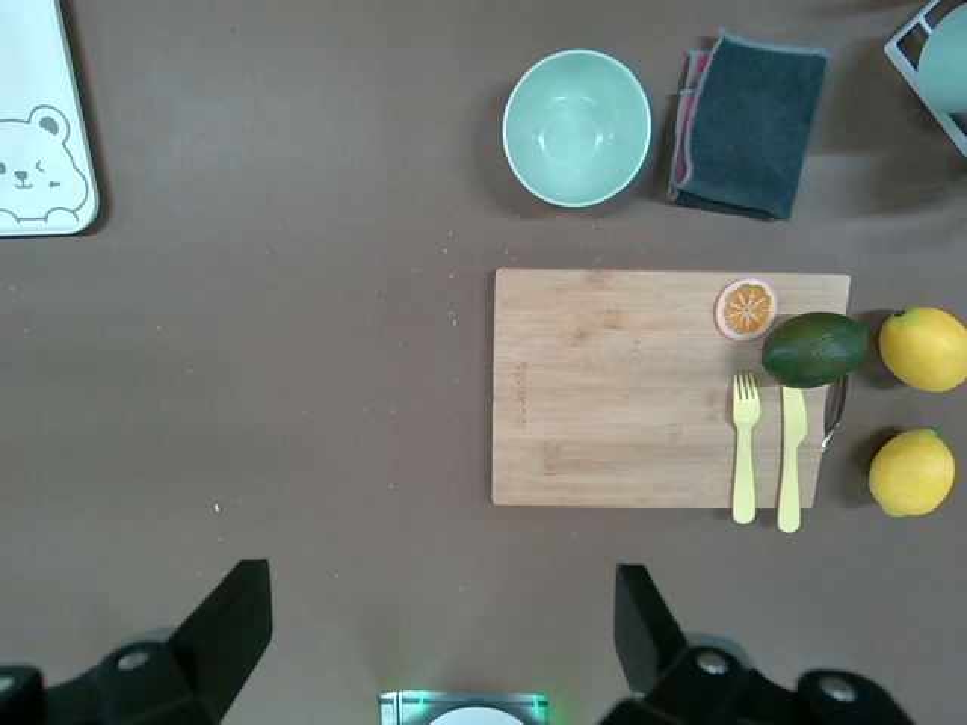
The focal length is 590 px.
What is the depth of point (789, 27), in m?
0.496
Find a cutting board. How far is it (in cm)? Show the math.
Position in the image: (615, 366)
Endpoints: (668, 506), (671, 272)
Span in pixels = sqrt((671 - 668)^2 + (506 - 272)^2) = 234 px
Actual span ≈ 23.5 cm
Distance = focal length * actual span / span in pixels = 590 * 23.5 / 234 = 59.3 cm
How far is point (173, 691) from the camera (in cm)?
9.8
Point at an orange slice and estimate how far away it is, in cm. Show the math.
Position in the image: (747, 305)
Endpoints: (715, 309), (777, 309)
Span in pixels = 777 - 715 = 62 px
Actual span ≈ 5.7 cm
Distance = focal length * actual span / span in pixels = 590 * 5.7 / 62 = 54.2 cm
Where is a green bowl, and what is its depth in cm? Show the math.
Position in the image: (576, 114)
Endpoints: (577, 50), (577, 206)
Span in pixels = 206 - 50 = 156 px
Actual span ≈ 12.0 cm
Distance = focal length * actual span / span in pixels = 590 * 12.0 / 156 = 45.4 cm
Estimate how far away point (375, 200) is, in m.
0.537
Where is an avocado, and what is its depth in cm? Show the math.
Position in the image: (813, 348)
Endpoints: (814, 313), (814, 385)
Span in pixels = 385 - 313 = 72 px
Actual span ≈ 6.3 cm
Distance = focal length * actual span / span in pixels = 590 * 6.3 / 72 = 51.6 cm
